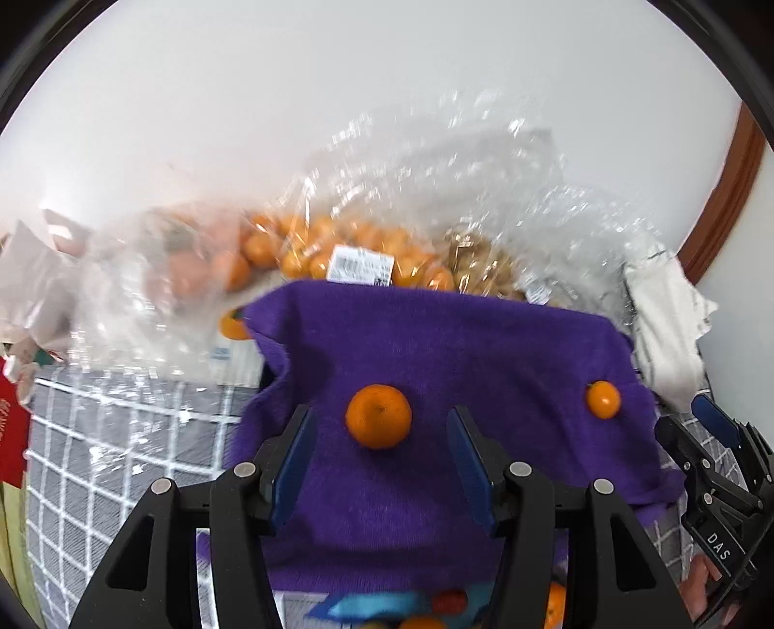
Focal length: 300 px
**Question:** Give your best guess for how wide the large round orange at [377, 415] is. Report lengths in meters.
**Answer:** Probably around 0.041 meters.

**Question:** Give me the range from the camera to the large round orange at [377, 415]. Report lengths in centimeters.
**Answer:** Roughly 17.4 centimeters.

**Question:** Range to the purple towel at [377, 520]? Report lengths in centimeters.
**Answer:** 16.1 centimeters from the camera.

